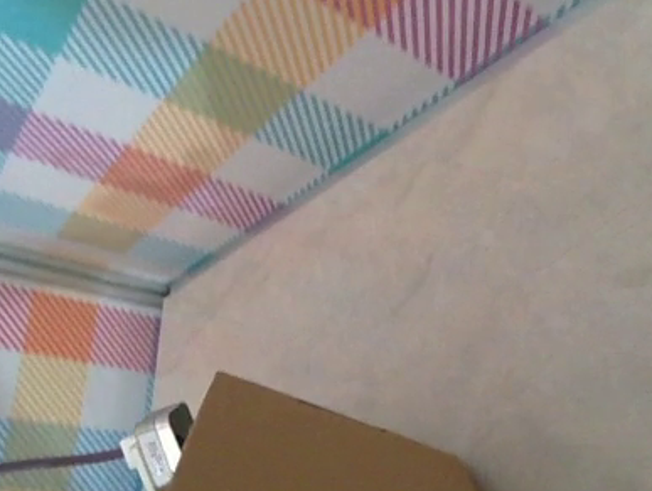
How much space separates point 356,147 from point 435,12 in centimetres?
17.9

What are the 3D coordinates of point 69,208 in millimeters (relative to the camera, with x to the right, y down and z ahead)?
(-295, -42, 775)

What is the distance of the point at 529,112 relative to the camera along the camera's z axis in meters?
0.450

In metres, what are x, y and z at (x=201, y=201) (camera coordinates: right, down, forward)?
(-0.138, -0.047, 0.744)

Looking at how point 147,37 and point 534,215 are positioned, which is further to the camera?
point 147,37

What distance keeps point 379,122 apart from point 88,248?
1.525ft

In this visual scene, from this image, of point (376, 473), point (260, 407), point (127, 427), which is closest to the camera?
point (376, 473)

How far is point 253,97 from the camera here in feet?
1.887

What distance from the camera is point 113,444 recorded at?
2.924ft

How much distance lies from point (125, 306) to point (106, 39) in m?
0.530

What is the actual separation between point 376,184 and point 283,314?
0.164 meters

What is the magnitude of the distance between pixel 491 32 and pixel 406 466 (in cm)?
31.9

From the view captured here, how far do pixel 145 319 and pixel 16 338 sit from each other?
182 mm

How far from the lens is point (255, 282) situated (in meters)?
0.721

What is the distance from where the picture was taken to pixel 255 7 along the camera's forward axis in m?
0.484

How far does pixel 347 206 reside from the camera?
0.607 meters

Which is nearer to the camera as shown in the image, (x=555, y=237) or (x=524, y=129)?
(x=555, y=237)

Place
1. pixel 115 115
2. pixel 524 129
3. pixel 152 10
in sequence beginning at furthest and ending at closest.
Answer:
pixel 115 115, pixel 152 10, pixel 524 129

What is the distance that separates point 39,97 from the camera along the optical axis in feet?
1.931

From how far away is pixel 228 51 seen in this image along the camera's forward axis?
0.527m

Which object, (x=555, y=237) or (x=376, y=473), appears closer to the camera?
(x=376, y=473)

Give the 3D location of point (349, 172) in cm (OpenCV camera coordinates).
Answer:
(2.3, -6.8, 63.6)

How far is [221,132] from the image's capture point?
62.4 centimetres
